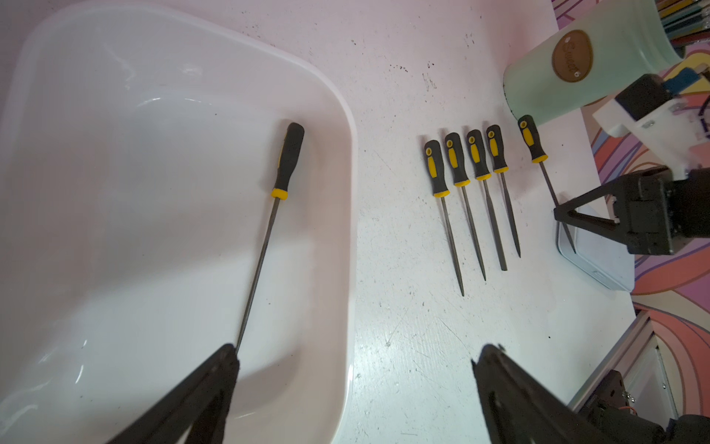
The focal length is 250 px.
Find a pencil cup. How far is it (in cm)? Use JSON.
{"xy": [612, 47], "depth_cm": 28.2}
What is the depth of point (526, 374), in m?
0.075
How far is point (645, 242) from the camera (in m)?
0.244
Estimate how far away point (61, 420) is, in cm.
13.7
